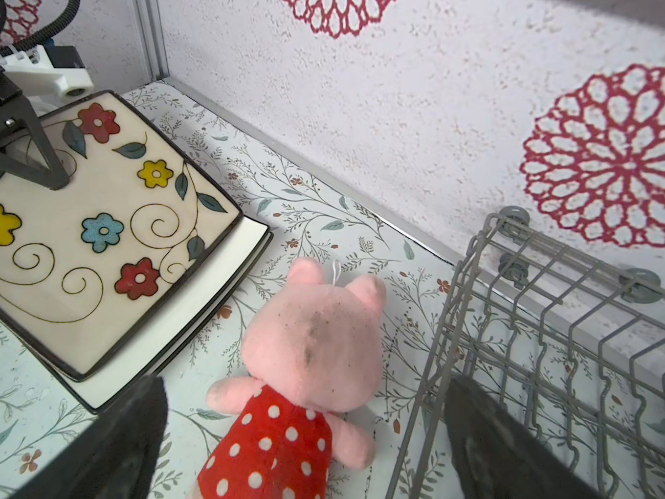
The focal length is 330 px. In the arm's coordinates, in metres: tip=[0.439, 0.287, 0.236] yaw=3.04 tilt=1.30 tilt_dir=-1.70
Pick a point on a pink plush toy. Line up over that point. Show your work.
Pink plush toy: at (312, 351)
Where the gripper would land: (281, 496)
Offset right in the image ~ 0.017 m
Offset up in the image ~ 0.075 m
Image right, in the arm's axes = (cos(yaw), sin(yaw)) = (cos(3.04), sin(3.04)) = (-0.995, 0.101)
Image up, in the arm's axes = (-sin(yaw), cos(yaw)) = (-0.101, -0.995)
Move = offset right * image right + offset up * image up = 0.017 * (-0.995, 0.101) + 0.075 * (-0.101, -0.995) = (-0.024, -0.073) m
Target = tip + move = (0.439, 0.287) + (-0.024, -0.073) = (0.415, 0.214) m
Distance to move = sqrt((-0.024)**2 + (-0.073)**2) = 0.077 m
Lined up before moving (within 0.02 m)? 0.077 >= 0.02, so no
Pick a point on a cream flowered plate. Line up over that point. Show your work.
Cream flowered plate: at (71, 259)
Where the gripper would land: (281, 496)
Offset right in the image ~ -0.197 m
Offset up in the image ~ 0.155 m
Image right, in the arm's axes = (cos(yaw), sin(yaw)) = (cos(3.04), sin(3.04)) = (-0.995, 0.101)
Image up, in the arm's axes = (-sin(yaw), cos(yaw)) = (-0.101, -0.995)
Move = offset right * image right + offset up * image up = -0.197 * (-0.995, 0.101) + 0.155 * (-0.101, -0.995) = (0.180, -0.174) m
Target = tip + move = (0.439, 0.287) + (0.180, -0.174) = (0.619, 0.113) m
Distance to move = sqrt(0.180**2 + (-0.174)**2) = 0.250 m
Lined up before moving (within 0.02 m)? 0.250 >= 0.02, so no
